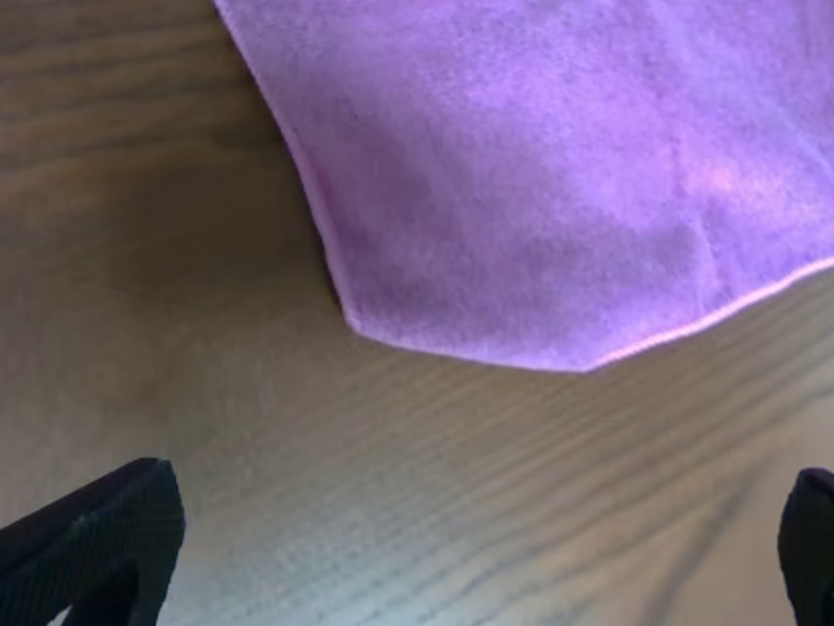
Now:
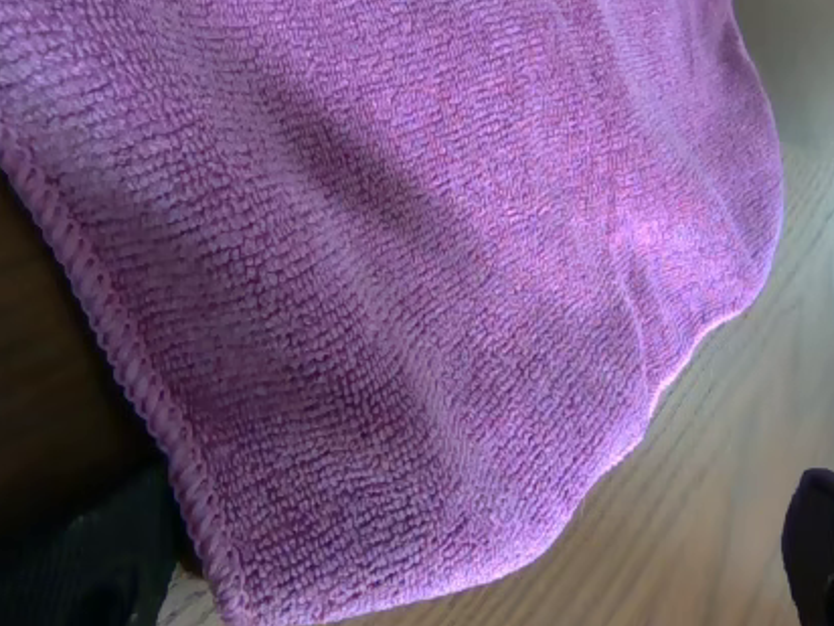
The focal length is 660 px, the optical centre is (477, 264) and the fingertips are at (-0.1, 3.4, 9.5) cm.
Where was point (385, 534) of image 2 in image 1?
[432, 305]
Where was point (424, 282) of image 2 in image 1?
[497, 193]
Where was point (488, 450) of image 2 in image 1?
[525, 286]
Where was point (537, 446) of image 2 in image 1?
[565, 292]
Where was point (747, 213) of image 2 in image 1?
out of view
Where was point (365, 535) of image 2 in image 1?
[421, 303]
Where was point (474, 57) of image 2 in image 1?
[540, 60]
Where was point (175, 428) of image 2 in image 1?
[331, 237]
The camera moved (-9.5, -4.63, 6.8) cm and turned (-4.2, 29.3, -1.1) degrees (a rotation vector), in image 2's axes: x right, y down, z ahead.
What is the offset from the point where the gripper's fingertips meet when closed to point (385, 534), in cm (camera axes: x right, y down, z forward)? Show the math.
Same point in image 1: (432, 305)
Lens distortion: small
Corrected for the turn = (432, 305) rotated by (4.2, -29.3, 1.1) degrees = (45, 254)
Shift in x = 45 - 385 = -340 px
Pixels from centre = 45 - 477 = -432 px
Depth = (focal length * move right - pixels from centre * move ahead) / shift = (660 * (-9.5) - (-432) * 6.8) / (-340) = (-6270 - (-2937.6)) / (-340) = -3332.4 / (-340) = 9.8 cm
Right of the camera = (x - centre x) * depth / focal length = (385 - 477) * 9.8 / 660 = -1.4 cm
Down from the camera = (y - centre y) * depth / focal length = (534 - 264) * 9.8 / 660 = 4.0 cm
Offset = (right, down, depth) - fingertips = (-1.4, 4.0, 9.8) - (-0.1, 3.4, 9.5) = (-1.3, 0.6, 0.3) cm
Would the fingertips close on that exact spot? yes
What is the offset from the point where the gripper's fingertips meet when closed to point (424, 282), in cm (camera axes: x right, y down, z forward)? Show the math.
Same point in image 1: (497, 193)
Lens distortion: small
Corrected for the turn = (497, 193) rotated by (4.2, -29.3, 1.1) degrees = (133, 127)
Shift in x = 133 - 424 = -291 px
Pixels from centre = 133 - 477 = -344 px
Depth = (focal length * move right - pixels from centre * move ahead) / shift = (660 * (-9.5) - (-344) * 6.8) / (-291) = (-6270 - (-2339.2)) / (-291) = -3930.8 / (-291) = 13.5 cm
Right of the camera = (x - centre x) * depth / focal length = (424 - 477) * 13.5 / 660 = -1.1 cm
Down from the camera = (y - centre y) * depth / focal length = (282 - 264) * 13.5 / 660 = 0.4 cm
Offset = (right, down, depth) - fingertips = (-1.1, 0.4, 13.5) - (-0.1, 3.4, 9.5) = (-1.0, -3.0, 4.0) cm
Would the fingertips close on that exact spot? no
